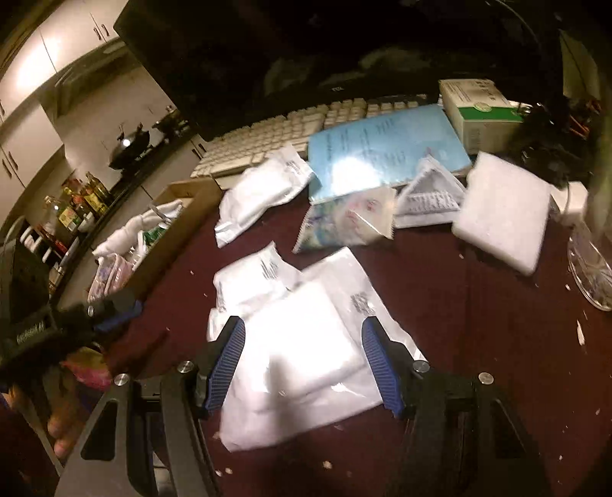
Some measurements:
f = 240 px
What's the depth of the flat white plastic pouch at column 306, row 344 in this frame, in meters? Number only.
0.135
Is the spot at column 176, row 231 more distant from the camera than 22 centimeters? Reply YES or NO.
YES
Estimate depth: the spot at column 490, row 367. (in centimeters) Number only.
8.9
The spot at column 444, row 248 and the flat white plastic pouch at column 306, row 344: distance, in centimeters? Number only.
11.6
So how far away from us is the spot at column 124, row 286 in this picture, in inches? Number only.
9.2
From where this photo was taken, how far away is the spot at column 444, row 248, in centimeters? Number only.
14.9
